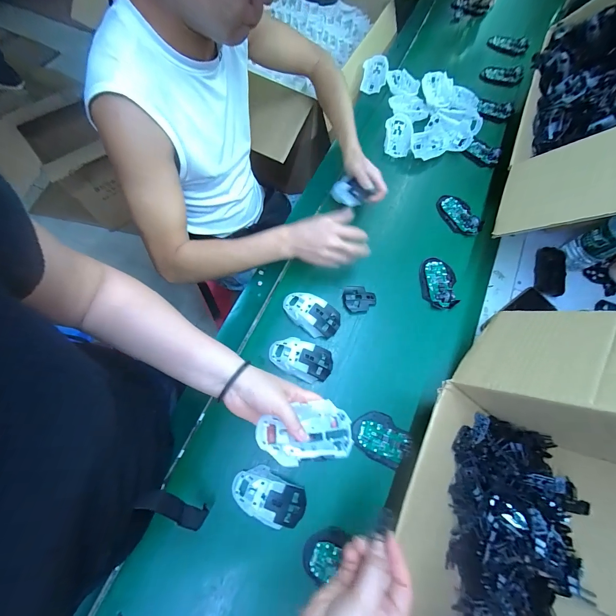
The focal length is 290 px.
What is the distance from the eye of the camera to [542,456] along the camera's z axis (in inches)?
17.35

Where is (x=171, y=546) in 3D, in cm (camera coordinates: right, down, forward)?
(-21.4, 37.2, 45.1)

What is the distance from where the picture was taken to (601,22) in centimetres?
63.0

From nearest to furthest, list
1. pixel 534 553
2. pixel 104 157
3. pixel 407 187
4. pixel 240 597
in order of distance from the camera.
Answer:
pixel 534 553, pixel 240 597, pixel 407 187, pixel 104 157

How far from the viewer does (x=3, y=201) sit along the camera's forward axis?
0.22 metres

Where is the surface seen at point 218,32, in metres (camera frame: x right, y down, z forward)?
(-0.125, -0.385, 0.404)

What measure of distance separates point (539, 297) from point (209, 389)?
2.199 ft

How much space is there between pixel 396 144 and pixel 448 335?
1.620 feet

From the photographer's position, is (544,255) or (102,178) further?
(102,178)

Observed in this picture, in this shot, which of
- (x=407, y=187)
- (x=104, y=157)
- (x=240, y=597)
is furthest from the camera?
(x=104, y=157)

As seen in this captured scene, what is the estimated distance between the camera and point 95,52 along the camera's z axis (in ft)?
1.25

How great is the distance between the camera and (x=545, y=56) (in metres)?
0.67

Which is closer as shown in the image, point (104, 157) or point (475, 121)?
point (475, 121)

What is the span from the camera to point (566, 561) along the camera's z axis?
367 millimetres

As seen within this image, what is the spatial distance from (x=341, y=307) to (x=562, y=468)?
0.43m

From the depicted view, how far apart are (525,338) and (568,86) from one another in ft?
2.14

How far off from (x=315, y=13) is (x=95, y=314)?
108.1 cm

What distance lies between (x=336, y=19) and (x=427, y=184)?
24.36 inches

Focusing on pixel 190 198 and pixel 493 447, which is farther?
pixel 190 198

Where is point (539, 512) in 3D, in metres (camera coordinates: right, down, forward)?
(0.312, 0.276, 0.389)

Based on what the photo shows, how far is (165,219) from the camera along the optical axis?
483mm

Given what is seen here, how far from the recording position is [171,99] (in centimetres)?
45.1

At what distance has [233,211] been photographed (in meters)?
0.69
